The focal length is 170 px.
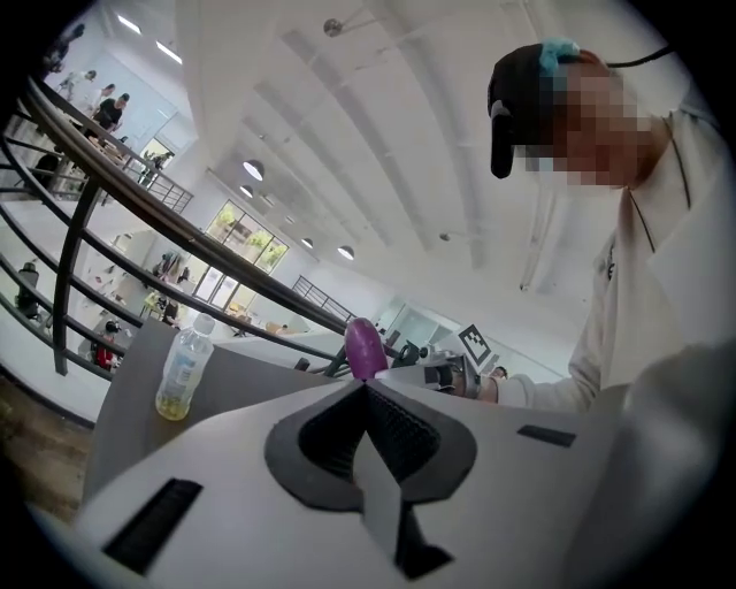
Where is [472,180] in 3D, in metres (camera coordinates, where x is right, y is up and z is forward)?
(1.446, 1.577, 1.919)

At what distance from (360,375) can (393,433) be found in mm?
148

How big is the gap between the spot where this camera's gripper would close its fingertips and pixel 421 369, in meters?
0.117

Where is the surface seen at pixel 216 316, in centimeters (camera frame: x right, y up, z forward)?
(-52.2, -7.8, 49.2)

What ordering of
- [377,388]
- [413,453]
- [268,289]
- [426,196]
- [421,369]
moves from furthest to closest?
[426,196]
[268,289]
[421,369]
[377,388]
[413,453]

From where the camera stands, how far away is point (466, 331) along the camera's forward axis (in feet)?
0.845

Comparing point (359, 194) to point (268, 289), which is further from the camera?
point (359, 194)

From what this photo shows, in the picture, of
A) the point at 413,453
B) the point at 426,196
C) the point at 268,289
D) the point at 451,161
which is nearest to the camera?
the point at 413,453

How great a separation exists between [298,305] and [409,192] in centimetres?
287.4

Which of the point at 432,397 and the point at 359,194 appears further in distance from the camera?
the point at 359,194

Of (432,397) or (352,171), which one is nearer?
(432,397)

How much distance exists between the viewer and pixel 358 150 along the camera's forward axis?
2.343 metres

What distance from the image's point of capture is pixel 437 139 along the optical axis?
5.511 feet

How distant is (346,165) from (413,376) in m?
3.546

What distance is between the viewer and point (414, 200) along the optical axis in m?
2.785

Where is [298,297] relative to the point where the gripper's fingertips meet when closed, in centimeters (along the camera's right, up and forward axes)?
(-28.1, 4.2, 55.5)

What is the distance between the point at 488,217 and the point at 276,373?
3.185 metres

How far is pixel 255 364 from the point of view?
0.485m

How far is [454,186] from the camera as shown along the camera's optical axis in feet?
7.112

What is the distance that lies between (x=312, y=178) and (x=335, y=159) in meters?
0.926

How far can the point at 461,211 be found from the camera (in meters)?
2.461

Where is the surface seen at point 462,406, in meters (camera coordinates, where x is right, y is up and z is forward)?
(0.045, -0.053, 0.067)

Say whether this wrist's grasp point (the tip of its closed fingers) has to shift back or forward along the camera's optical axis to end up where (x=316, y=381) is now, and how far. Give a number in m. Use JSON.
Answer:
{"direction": "forward", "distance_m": 0.546}

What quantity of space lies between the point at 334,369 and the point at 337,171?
3.438 meters

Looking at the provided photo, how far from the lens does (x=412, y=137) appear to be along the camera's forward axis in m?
1.808

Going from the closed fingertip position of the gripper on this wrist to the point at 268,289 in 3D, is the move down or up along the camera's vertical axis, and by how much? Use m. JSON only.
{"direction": "up", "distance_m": 0.072}

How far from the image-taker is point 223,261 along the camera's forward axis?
449 millimetres
